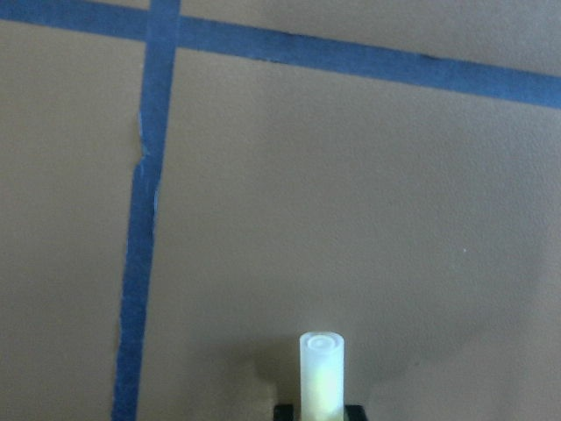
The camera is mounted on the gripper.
pixel (155, 296) distance from lens = 0.15 meters
pixel (483, 133) depth = 0.14 meters
Distance (pixel (250, 102), pixel (394, 70)) = 0.05 meters
real distance pixel (155, 296) to pixel (231, 174) = 0.05 meters
camera range to pixel (394, 70) = 0.14 meters
pixel (250, 102) camera depth = 0.14 meters
pixel (42, 260) depth (from camera) = 0.15 meters
pixel (231, 174) distance to camera = 0.14 meters
